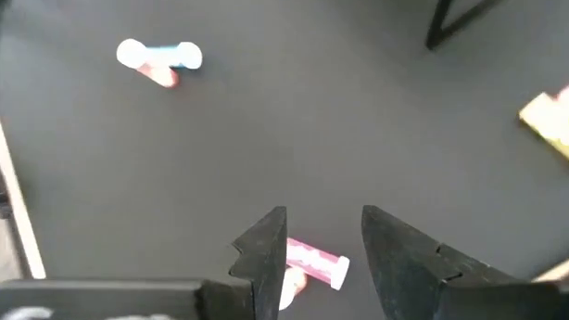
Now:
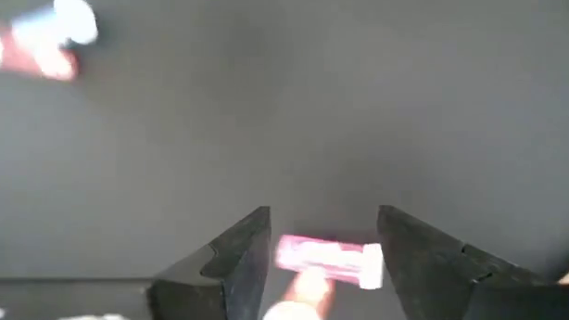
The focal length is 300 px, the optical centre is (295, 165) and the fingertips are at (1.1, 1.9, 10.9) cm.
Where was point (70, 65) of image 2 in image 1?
[173, 80]
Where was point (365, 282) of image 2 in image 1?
[333, 283]
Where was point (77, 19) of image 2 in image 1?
[189, 54]
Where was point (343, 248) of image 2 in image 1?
[322, 254]
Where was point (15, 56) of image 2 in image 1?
[145, 66]
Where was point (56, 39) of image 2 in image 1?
[172, 62]
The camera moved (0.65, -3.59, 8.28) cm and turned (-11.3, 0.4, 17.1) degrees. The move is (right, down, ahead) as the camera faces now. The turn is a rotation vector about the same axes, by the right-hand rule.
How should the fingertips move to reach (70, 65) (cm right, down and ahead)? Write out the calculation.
In image 1: (173, 80)
Lens distortion: small
Corrected for the turn = (173, 80) rotated by (11.3, -0.4, -17.1) degrees = (132, 56)
Disparity in x = 132 - 70 = 62 px
Pixels from centre = 132 - 295 = -163 px
Depth = (focal length * move right - pixels from centre * move ahead) / disparity = (300 * 0.65 - (-163) * 8.28) / 62 = (195 - (-1349.64)) / 62 = 1544.64 / 62 = 24.9 cm
Right of the camera: about -18.9 cm
Down from the camera: about -8.4 cm
Offset = (right, down, depth) - fingertips = (-18.9, -8.4, 24.9) - (1.1, 1.9, 10.9) = (-20.0, -10.3, 14.0) cm
Would the fingertips close on that exact spot? no
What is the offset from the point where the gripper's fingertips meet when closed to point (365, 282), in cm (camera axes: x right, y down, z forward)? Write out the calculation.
In image 1: (333, 283)
Lens distortion: small
Corrected for the turn = (333, 283) rotated by (11.3, -0.4, -17.1) degrees = (352, 205)
Disparity in y = 205 - 282 = -77 px
Pixels from centre = 205 - 165 = 40 px
Depth = (focal length * move down - pixels from centre * move ahead) / disparity = (300 * (-3.59) - 40 * 8.28) / (-77) = (-1077 - 331.2) / (-77) = -1408.2 / (-77) = 18.3 cm
Right of the camera = (x - centre x) * depth / focal length = (365 - 295) * 18.3 / 300 = 4.3 cm
Down from the camera = (y - centre y) * depth / focal length = (282 - 165) * 18.3 / 300 = 7.1 cm
Offset = (right, down, depth) - fingertips = (4.3, 7.1, 18.3) - (1.1, 1.9, 10.9) = (3.2, 5.2, 7.4) cm
Would the fingertips close on that exact spot? no
